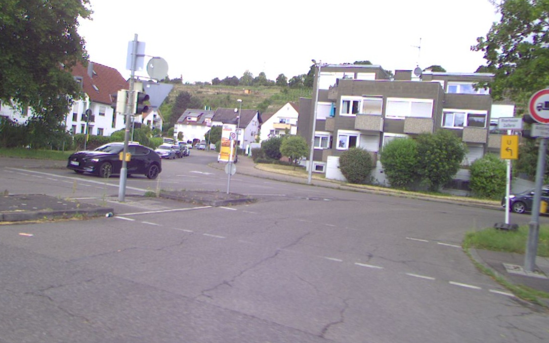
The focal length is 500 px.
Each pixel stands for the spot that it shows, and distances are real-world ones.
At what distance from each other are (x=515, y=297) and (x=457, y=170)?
29779mm

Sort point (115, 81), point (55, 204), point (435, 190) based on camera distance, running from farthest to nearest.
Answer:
point (115, 81), point (435, 190), point (55, 204)

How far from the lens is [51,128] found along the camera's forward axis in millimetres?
26445

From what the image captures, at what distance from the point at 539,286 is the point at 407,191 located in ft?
95.7

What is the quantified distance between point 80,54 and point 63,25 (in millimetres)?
5012

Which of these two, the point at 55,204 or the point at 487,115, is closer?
the point at 55,204

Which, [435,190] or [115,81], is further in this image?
[115,81]

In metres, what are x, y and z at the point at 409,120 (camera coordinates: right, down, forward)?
(10.12, -3.74, 38.84)

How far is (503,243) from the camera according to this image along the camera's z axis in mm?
11597

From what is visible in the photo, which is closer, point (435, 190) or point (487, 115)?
point (435, 190)

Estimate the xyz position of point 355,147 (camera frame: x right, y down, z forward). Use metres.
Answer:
(6.14, -1.77, 39.21)

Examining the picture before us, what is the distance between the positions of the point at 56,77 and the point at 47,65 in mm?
2866

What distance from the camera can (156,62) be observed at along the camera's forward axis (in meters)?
12.6

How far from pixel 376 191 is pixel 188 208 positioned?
22031 millimetres

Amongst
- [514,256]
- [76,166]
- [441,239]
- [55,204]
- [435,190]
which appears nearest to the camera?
[55,204]

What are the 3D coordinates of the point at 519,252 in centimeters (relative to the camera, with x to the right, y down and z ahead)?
(523, 165, 1132)

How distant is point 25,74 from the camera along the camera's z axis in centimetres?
2042

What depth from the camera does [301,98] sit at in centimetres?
5791

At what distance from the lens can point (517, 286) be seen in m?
7.93

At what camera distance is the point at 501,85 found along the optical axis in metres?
19.1

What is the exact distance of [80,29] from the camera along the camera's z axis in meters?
20.0

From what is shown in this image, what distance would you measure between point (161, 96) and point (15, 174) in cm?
711

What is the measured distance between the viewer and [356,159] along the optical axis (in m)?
38.1
